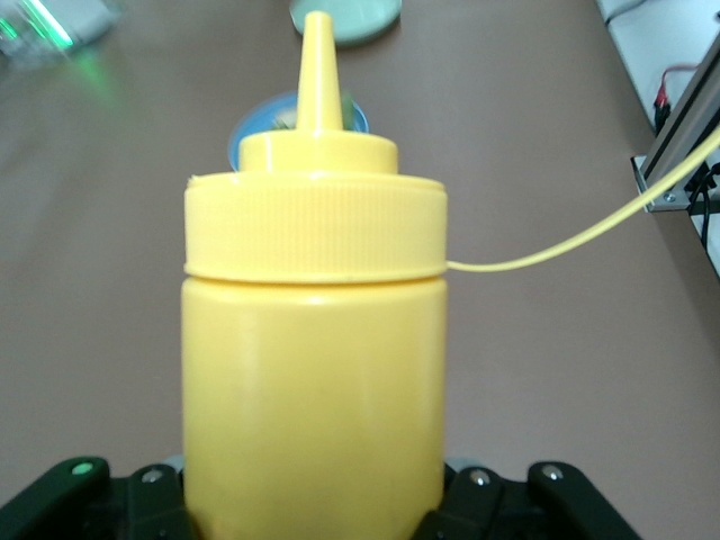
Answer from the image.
The point at column 563, row 378 sits 41.8 cm from the camera.
With the point at column 336, row 289 set to zero depth, the point at column 138, row 257 sits at 48.8 cm.
Looking through the camera, the point at column 24, row 450 is about 45.4 cm away.
Comparing the point at column 91, row 138 and the point at column 656, row 433, the smaller distance from the camera belongs to the point at column 656, row 433.
Going straight from the point at column 91, row 138 to the point at column 138, row 257 covers 29.1 cm.
Seen from the camera, the point at column 97, row 218 lies at a depth of 61.6 cm.
